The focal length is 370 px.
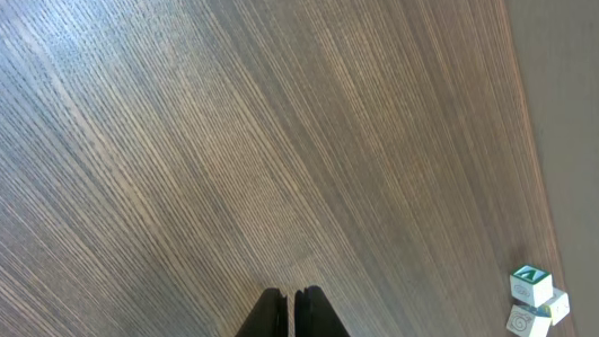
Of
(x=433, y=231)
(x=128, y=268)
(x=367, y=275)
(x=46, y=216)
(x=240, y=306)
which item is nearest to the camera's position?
(x=46, y=216)

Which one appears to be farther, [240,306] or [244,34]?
[240,306]

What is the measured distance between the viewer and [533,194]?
0.41m

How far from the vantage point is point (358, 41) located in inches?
11.64

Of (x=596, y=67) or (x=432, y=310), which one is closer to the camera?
(x=596, y=67)

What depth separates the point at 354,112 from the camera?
30.3 cm

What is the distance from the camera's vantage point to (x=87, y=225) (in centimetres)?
23.2

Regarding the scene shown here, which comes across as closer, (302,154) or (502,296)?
(302,154)

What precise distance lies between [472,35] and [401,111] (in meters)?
0.10

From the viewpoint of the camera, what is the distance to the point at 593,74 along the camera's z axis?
0.33m

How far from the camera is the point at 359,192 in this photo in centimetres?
31.6

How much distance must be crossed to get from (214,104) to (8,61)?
0.12 meters

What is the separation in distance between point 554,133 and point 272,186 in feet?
1.02

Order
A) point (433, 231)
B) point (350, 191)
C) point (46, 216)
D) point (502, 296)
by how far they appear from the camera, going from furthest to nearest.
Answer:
1. point (502, 296)
2. point (433, 231)
3. point (350, 191)
4. point (46, 216)

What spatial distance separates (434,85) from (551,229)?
0.842 ft

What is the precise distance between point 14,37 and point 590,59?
0.43m

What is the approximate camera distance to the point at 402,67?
31.7cm

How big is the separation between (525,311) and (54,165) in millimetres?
481

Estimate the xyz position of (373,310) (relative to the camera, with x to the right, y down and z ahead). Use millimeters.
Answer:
(70, 134, 341)

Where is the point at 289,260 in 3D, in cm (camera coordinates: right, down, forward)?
(-0.8, 7.5, 29.6)

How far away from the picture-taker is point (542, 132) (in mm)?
395

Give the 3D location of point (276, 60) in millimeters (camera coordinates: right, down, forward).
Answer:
(-17, -79, 270)

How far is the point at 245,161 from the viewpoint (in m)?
0.27
